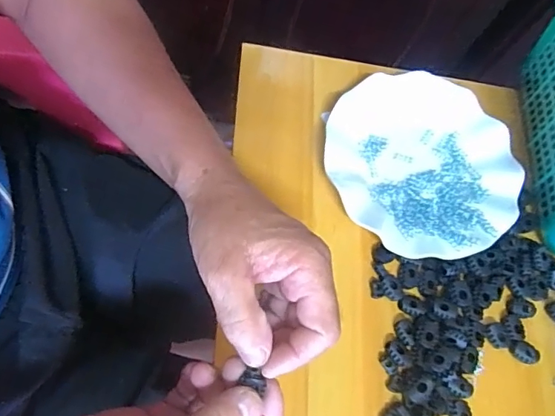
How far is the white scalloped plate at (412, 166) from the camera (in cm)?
42.5
